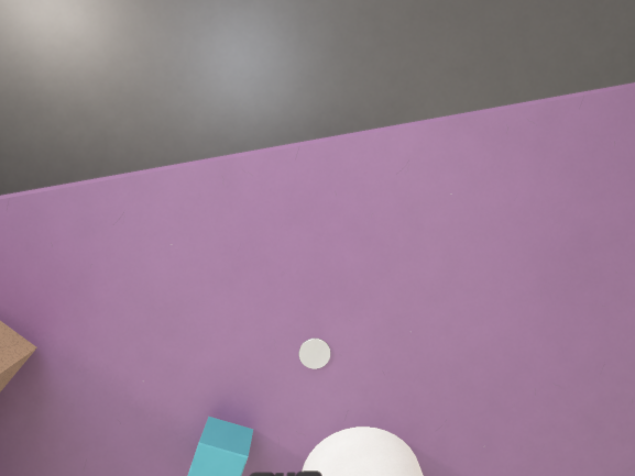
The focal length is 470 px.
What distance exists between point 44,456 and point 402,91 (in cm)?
94.5

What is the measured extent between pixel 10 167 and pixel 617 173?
1.149 metres

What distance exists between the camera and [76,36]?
100.3 cm

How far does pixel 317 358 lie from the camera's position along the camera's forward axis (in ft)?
0.889

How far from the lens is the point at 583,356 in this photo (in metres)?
0.277

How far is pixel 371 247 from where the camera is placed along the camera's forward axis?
0.263m

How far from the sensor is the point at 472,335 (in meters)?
0.273

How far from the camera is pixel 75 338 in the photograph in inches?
10.53

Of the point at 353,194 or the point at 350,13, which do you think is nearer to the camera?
the point at 353,194

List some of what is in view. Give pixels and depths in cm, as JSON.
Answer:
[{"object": "block", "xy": [220, 458], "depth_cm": 25.2}, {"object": "coin", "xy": [315, 353], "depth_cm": 27.0}]

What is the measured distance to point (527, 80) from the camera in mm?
1038

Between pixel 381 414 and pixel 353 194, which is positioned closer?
pixel 353 194

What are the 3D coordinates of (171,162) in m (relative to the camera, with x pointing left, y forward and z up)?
(0.322, 1.049, 0.167)

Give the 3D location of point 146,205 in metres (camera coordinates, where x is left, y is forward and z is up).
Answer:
(0.091, 0.256, 0.018)

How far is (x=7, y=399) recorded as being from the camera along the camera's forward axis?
27.3cm

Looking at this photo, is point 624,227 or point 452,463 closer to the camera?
point 624,227

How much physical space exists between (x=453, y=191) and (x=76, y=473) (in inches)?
10.73

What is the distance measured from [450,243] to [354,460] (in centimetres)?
12.8
